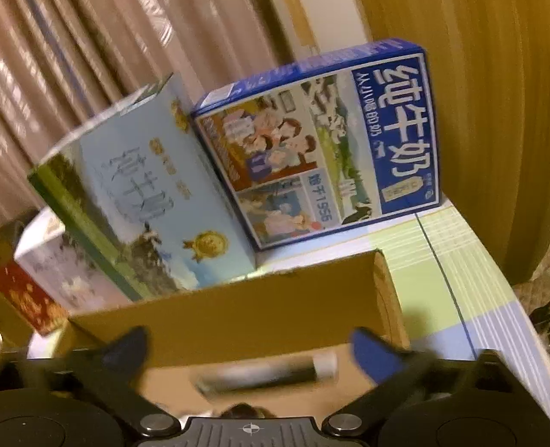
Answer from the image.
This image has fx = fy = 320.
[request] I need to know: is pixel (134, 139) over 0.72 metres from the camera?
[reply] no
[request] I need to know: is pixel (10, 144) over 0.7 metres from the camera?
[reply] yes
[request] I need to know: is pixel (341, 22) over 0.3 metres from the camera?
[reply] yes
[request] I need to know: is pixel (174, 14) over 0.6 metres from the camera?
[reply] yes
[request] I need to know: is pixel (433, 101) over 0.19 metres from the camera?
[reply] yes
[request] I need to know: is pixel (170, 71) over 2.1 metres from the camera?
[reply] no
